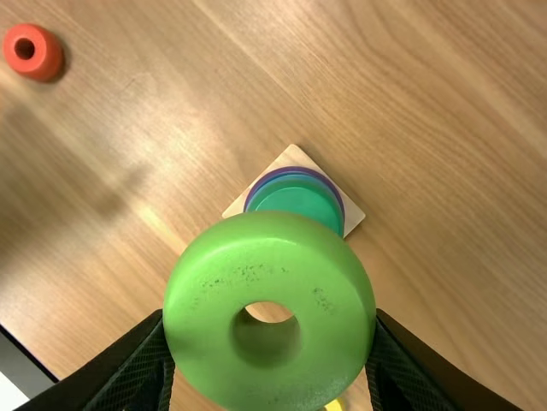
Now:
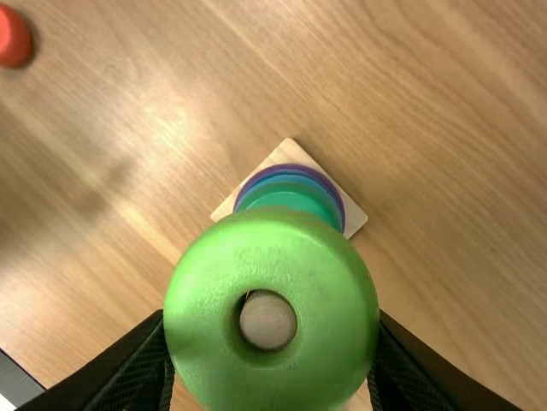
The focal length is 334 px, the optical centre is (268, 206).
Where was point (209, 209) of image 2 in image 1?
[220, 209]
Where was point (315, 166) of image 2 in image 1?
[317, 168]
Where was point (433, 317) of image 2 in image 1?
[426, 310]
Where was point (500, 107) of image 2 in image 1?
[480, 117]
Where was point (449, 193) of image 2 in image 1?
[437, 195]
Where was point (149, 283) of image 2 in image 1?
[161, 279]
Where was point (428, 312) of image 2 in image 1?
[421, 306]
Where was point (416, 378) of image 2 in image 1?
on the gripper
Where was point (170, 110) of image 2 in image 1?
[185, 119]
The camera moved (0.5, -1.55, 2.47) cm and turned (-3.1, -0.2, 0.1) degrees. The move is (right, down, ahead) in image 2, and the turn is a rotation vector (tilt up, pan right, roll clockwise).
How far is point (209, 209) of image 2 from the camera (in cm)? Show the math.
Same point in image 1: (220, 209)
Lens distortion: small
With the camera's turn undone = (220, 209) rotated by (3.1, 0.2, -0.1) degrees = (221, 191)
Disparity in y = 191 - 209 = -18 px
Pixels from centre = 191 - 206 = -15 px
Depth = (focal length * move down - pixels from centre * move ahead) / disparity = (334 * (-1.55) - (-15) * 2.47) / (-18) = (-517.7 - (-37.05)) / (-18) = -480.65 / (-18) = 26.7 cm
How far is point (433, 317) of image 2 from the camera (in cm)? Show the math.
Same point in image 1: (426, 310)
Lens distortion: small
With the camera's turn undone = (426, 310) rotated by (3.1, 0.2, -0.1) degrees = (425, 290)
Disparity in y = 290 - 317 = -27 px
Pixels from centre = 290 - 206 = 84 px
Depth = (focal length * move down - pixels from centre * move ahead) / disparity = (334 * (-1.55) - 84 * 2.47) / (-27) = (-517.7 - 207.48) / (-27) = -725.18 / (-27) = 26.9 cm
